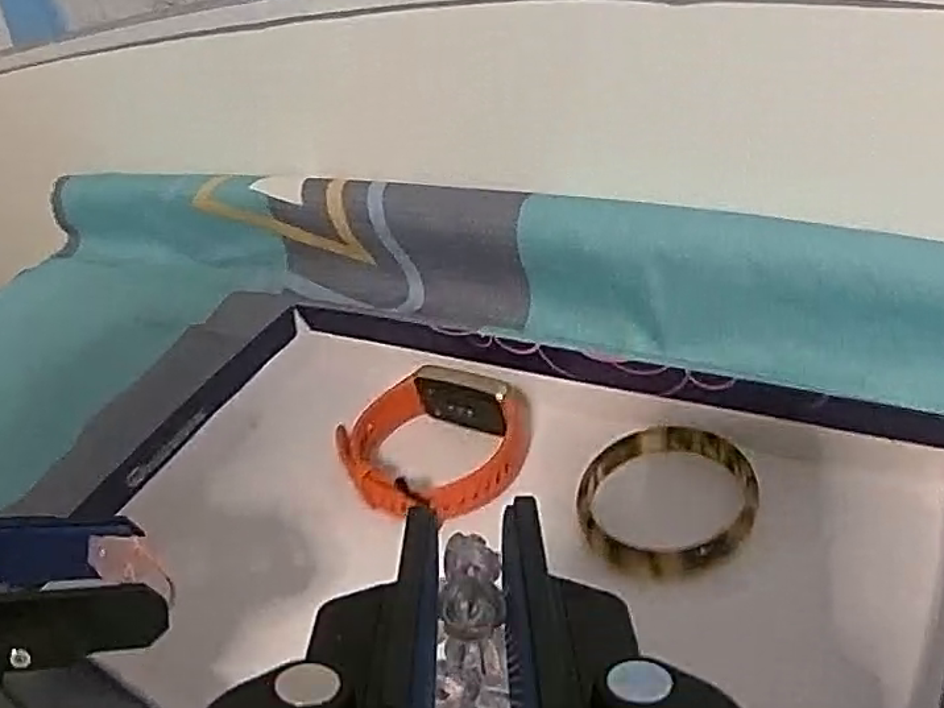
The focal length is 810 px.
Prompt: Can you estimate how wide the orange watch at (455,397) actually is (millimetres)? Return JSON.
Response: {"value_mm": 69}

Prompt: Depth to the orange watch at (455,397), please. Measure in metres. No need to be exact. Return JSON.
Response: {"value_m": 0.31}

